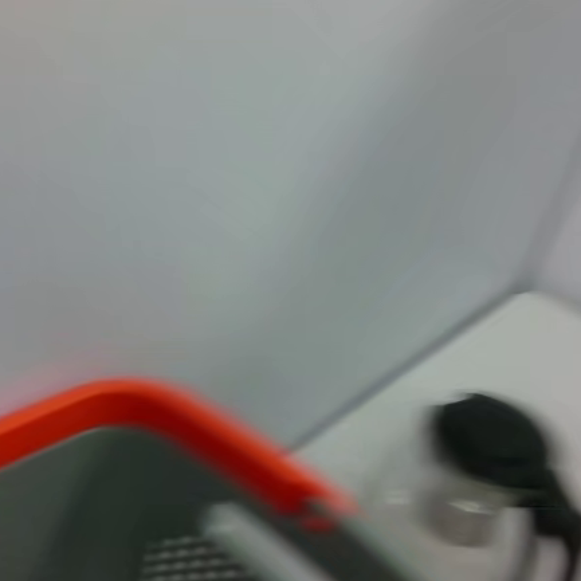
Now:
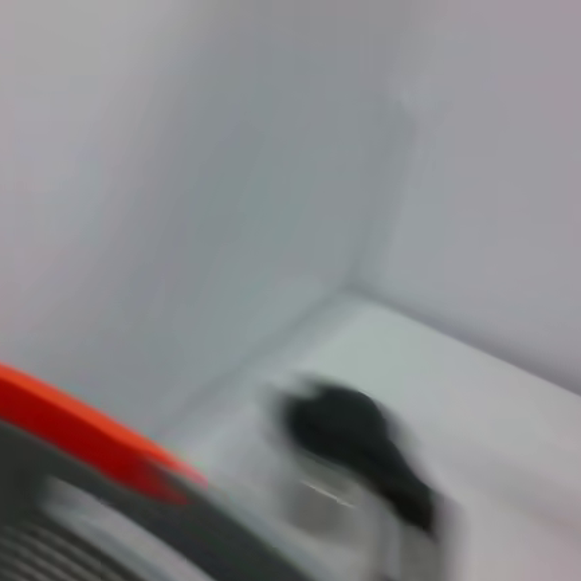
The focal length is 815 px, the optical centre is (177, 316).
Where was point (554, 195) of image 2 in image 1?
out of view
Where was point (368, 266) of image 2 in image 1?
[533, 256]
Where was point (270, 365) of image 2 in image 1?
[421, 363]
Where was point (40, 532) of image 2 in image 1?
[196, 549]
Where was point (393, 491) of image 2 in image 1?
[550, 524]
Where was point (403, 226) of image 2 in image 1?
[574, 216]
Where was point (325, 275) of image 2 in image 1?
[485, 266]
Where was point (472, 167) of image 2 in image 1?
out of view
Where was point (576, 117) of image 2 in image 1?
out of view
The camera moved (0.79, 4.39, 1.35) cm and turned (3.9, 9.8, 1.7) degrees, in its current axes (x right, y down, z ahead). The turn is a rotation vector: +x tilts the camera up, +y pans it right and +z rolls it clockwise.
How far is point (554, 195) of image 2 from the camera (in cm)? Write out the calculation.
Match in image 1: out of view, so can't triangulate
Depth by eye: about 76.0 cm
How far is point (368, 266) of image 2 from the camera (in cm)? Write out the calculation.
Match in image 1: (533, 256)
Lens distortion: small
With the camera's turn undone = (533, 256) rotated by (-3.9, -9.8, -1.7) degrees = (375, 306)
Shift in y = 306 - 266 = 40 px
Pixels from centre = 306 - 316 = -10 px
Depth = (focal length * move down - pixels from centre * move ahead) / shift = (815 * 4.39 - (-10) * 1.35) / 40 = (3577.85 - (-13.5)) / 40 = 3591.35 / 40 = 89.8 cm
